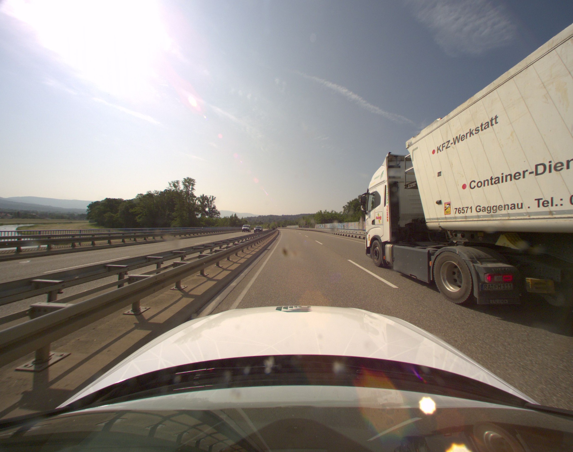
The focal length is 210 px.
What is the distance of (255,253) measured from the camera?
11411mm

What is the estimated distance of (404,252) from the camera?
602cm

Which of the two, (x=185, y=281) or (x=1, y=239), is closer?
(x=185, y=281)

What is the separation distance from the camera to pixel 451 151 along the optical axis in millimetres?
4241

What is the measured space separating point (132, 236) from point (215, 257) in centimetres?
1618

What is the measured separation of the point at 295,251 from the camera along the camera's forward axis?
505 inches

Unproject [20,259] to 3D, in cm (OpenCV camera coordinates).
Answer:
(-1259, 162, 1000)

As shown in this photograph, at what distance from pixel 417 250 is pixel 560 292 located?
2779 mm

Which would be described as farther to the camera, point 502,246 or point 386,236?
point 386,236

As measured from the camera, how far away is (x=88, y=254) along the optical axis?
39.7ft

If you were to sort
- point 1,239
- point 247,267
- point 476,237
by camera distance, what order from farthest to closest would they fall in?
point 1,239 > point 247,267 > point 476,237

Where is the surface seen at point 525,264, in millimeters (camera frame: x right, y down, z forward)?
(3262, 547, 2982)

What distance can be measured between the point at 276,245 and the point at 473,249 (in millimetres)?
13403

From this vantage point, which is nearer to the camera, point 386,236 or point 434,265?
point 434,265

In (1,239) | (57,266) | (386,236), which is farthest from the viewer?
(1,239)

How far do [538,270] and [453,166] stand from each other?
7.03 ft

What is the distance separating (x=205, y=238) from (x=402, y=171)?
26.8 meters

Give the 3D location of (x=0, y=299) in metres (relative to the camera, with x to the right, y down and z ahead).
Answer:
(-4.10, 1.04, 3.04)

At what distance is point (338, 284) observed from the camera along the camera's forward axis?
5.53 m

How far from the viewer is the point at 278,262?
29.7 ft

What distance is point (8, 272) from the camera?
7.45 metres

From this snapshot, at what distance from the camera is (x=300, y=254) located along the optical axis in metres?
11.3

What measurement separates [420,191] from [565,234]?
3.83m
